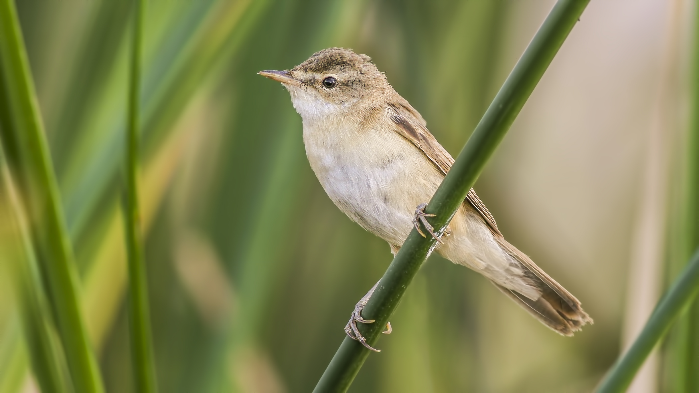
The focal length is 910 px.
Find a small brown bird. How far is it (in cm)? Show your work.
Position in the image: (404, 179)
Edge pixels: (289, 70), (572, 333)
Size in pixels = sqrt((572 - 289)^2 + (333 - 70)^2) = 386 px
True size ≈ 11.7 cm
Distance = focal length * true size / size in pixels = 910 * 11.7 / 386 = 27.6 cm
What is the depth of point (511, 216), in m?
0.329
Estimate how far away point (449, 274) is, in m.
0.313
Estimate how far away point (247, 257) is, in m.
0.262
